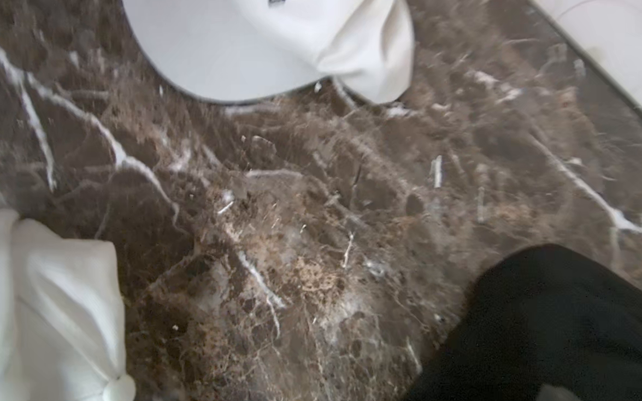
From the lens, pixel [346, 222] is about 276 millimetres away.
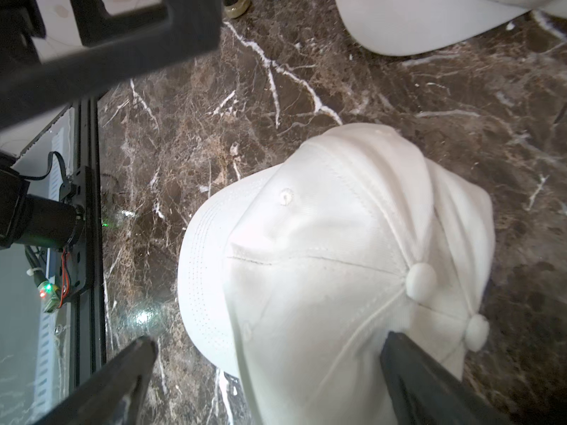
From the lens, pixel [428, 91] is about 208 millimetres away.
